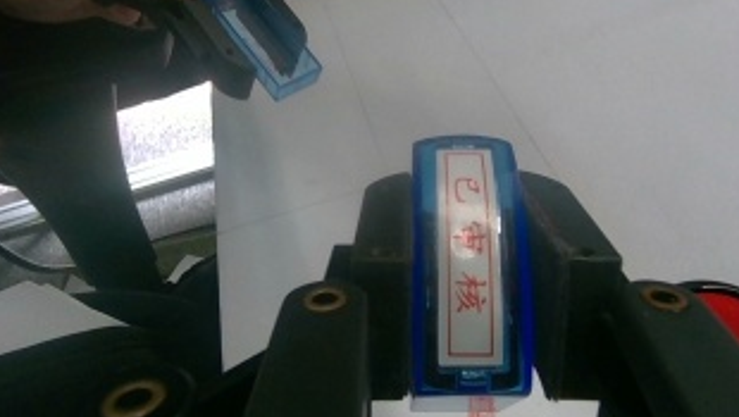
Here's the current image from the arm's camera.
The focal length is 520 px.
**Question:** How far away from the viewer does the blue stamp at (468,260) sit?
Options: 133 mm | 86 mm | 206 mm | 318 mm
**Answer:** 86 mm

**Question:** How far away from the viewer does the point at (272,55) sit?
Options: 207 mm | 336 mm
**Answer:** 207 mm

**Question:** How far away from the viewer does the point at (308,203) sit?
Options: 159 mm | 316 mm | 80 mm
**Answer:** 316 mm

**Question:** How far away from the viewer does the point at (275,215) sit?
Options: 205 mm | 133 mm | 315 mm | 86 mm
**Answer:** 315 mm

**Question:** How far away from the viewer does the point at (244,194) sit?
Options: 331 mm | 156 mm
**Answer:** 331 mm

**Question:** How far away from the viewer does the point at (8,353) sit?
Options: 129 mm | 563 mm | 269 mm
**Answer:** 269 mm

